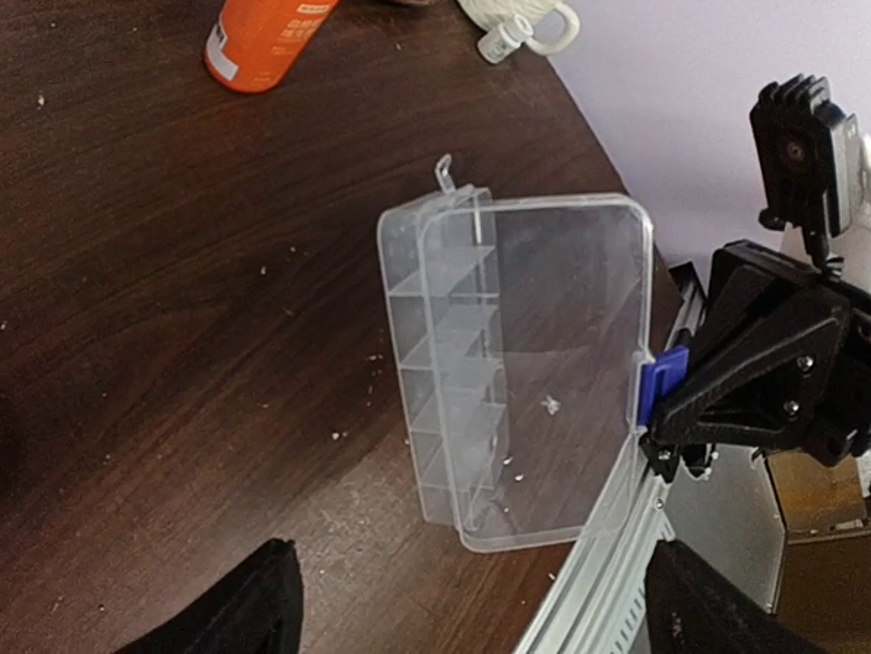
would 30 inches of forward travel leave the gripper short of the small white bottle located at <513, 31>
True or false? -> false
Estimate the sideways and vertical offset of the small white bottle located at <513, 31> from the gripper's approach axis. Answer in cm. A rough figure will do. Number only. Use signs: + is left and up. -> (-3, 16)
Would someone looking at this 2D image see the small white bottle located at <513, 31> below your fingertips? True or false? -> false
